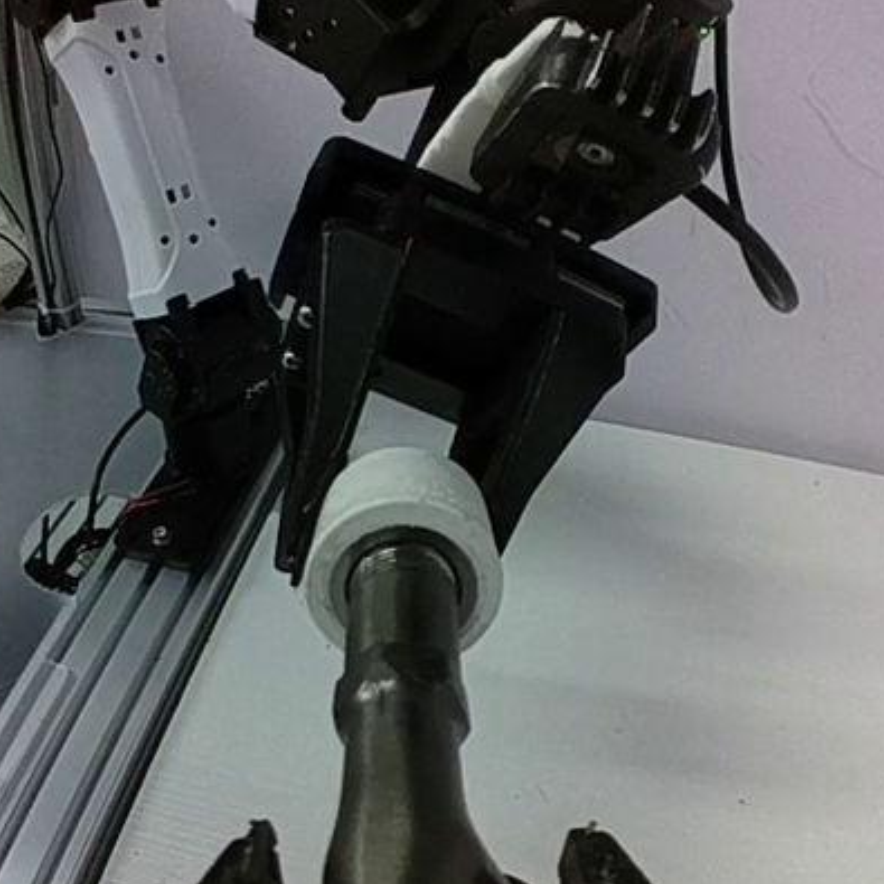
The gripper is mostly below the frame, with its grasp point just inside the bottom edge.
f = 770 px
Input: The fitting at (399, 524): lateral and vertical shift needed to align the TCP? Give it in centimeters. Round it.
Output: 1 centimeter to the left and 2 centimeters up
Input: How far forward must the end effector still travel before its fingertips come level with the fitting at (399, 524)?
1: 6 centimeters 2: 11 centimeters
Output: 1
